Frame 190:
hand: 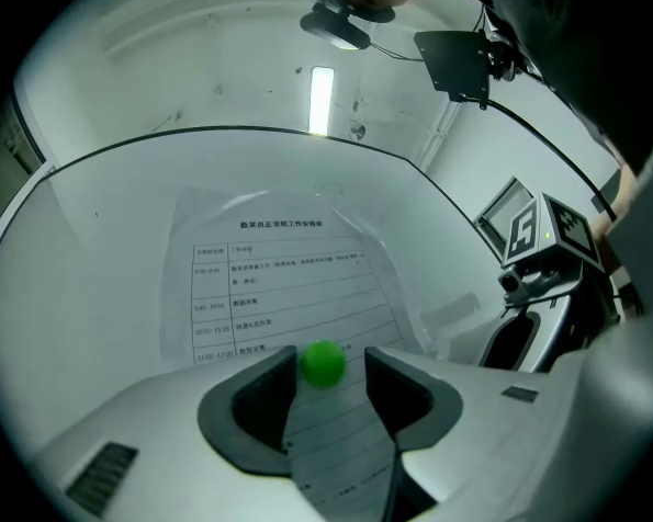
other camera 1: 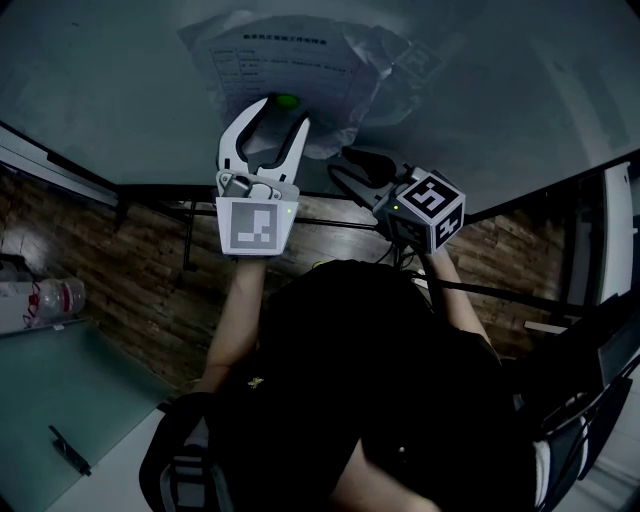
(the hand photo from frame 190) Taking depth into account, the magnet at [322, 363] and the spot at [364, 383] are 3.8 cm apart.
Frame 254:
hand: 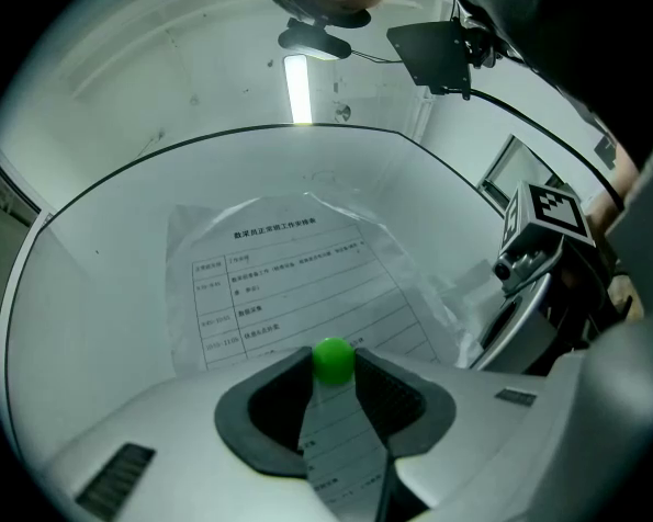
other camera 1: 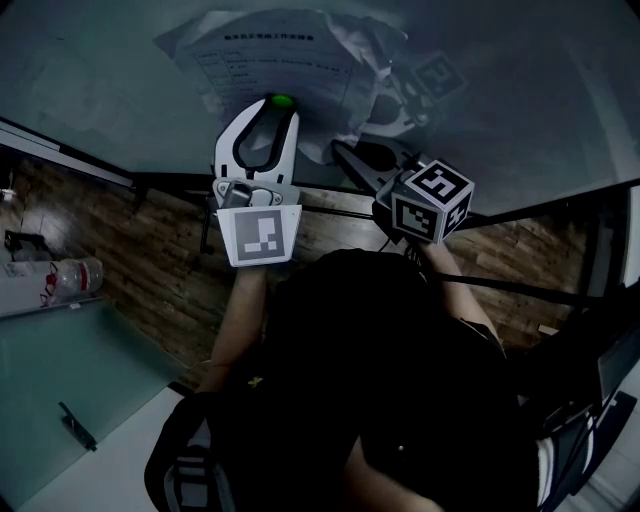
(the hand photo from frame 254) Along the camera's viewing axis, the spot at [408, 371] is 6.5 cm out.
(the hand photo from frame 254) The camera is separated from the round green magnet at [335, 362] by 9.8 cm.
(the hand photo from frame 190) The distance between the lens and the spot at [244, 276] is 11.2 cm.
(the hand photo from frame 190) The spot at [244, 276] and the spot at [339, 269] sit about 7.6 cm from each other.
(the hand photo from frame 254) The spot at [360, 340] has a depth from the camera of 10.8 cm.
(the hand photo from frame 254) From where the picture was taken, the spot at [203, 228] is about 13.5 cm away.
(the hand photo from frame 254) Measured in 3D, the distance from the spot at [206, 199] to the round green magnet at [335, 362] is 20.0 cm.
